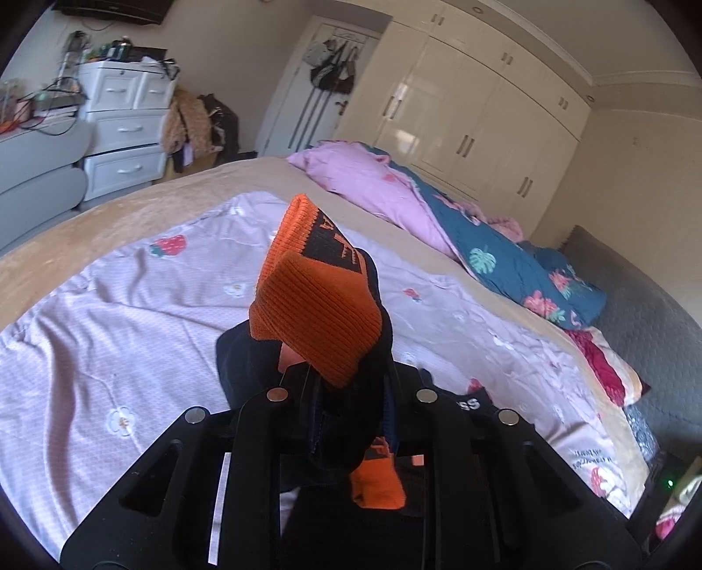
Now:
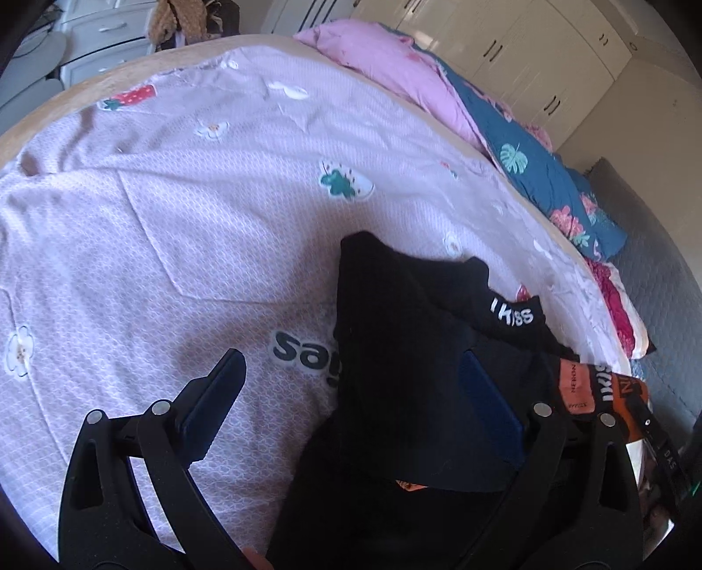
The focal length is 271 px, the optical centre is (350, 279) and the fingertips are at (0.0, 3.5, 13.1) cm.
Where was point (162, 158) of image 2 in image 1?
[209, 313]
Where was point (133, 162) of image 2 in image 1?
[189, 313]
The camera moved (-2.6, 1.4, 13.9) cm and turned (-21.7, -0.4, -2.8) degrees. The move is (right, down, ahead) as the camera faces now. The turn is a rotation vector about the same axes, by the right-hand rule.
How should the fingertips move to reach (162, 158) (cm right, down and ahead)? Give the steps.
In image 1: (209, 313)
Lens distortion: too large to triangulate
Depth by eye ≈ 16.1 cm
Right of the camera ≈ -15.0 cm
Down from the camera ≈ -9.7 cm
From the fingertips = (right, down, depth) - fingertips = (-15.0, -9.7, 16.1) - (0.0, 3.5, 13.1) = (-15.0, -13.2, 3.0) cm
Between the fingers? no
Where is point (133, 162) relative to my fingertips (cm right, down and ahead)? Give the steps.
In image 1: (189, 313)
Lens distortion: too large to triangulate
Depth by eye ≈ 14.5 cm
Right of the camera ≈ -17.1 cm
Down from the camera ≈ -9.2 cm
From the fingertips = (right, down, depth) - fingertips = (-17.1, -9.2, 14.5) - (0.0, 3.5, 13.1) = (-17.1, -12.7, 1.4) cm
Between the fingers? no
